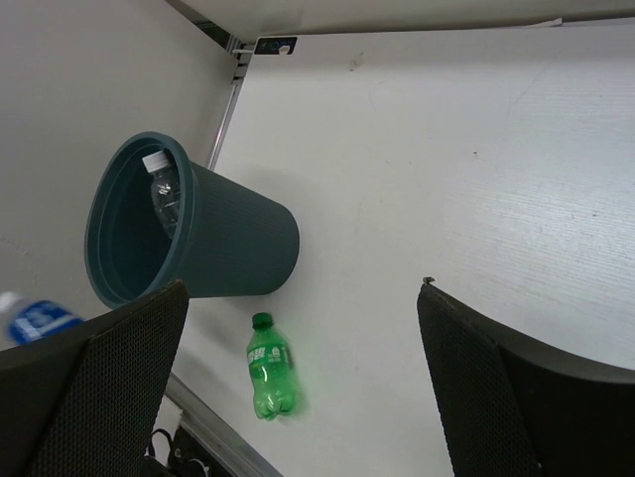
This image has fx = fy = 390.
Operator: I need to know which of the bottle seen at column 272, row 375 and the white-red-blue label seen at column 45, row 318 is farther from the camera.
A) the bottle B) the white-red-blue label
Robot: A
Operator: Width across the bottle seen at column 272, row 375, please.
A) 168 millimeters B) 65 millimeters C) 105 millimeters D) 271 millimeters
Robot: B
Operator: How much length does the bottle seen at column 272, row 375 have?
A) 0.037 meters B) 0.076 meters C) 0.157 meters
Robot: C
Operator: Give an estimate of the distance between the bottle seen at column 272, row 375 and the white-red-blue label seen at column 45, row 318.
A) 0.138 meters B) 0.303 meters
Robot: B
